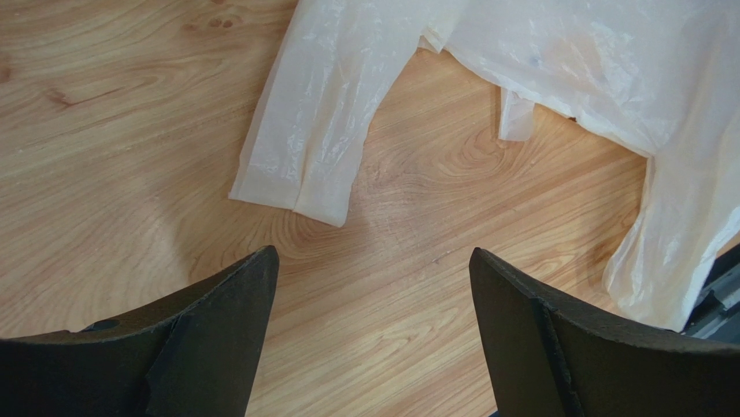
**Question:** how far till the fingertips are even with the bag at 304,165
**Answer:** 2.3 in ahead.

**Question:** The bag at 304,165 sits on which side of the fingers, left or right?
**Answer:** My answer: left.

